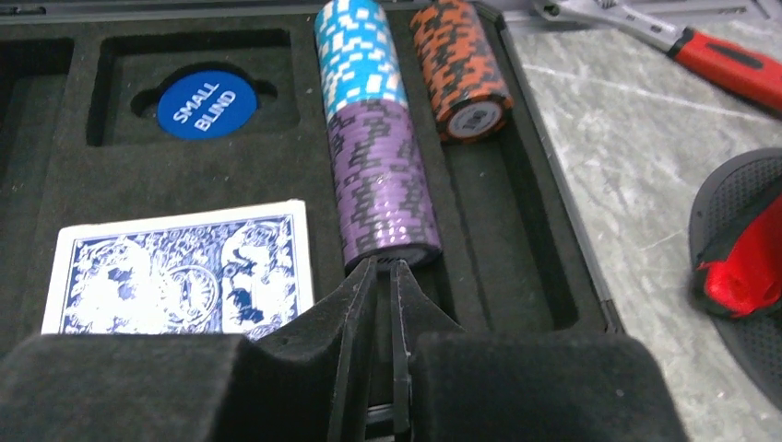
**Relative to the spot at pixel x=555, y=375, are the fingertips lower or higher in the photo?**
The fingertips are higher in the photo.

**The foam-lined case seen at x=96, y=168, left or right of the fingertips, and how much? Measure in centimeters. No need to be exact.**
Approximately 12 cm left.

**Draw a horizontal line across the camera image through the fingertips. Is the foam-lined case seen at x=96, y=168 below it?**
No.

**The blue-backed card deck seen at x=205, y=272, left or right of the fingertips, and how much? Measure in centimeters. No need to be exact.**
Approximately 6 cm left.

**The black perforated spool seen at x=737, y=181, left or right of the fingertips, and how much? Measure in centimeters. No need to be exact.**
Approximately 23 cm right.

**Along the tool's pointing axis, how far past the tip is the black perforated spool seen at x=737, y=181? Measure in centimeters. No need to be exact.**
Approximately 11 cm.

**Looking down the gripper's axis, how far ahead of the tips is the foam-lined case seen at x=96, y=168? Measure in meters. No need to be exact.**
Around 0.04 m forward.

